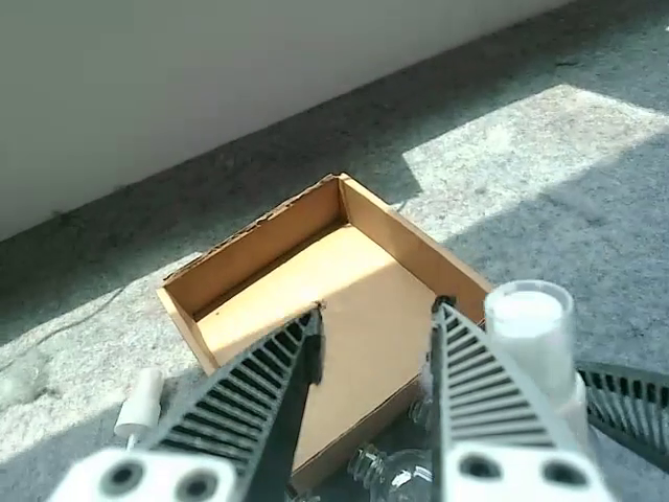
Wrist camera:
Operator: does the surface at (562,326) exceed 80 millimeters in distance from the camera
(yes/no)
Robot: yes
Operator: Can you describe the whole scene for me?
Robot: An open, shallow cardboard box sits on a mottled grey surface next to a plain pale wall, with patches of bright light and shadow across it. Around the box are a small white object, some clear bottle-like items and a whitish translucent container. Two dark, ribbed gripper fingers reach in from the bottom of the view.
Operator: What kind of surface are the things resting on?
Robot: They are resting on a mottled grey surface that looks like felt or carpet.
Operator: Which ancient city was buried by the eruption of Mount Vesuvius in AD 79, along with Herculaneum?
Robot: Pompeii
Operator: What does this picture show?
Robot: It shows a robot gripper with ribbed fingers over an empty-looking cardboard box, with a few clear and white items nearby.
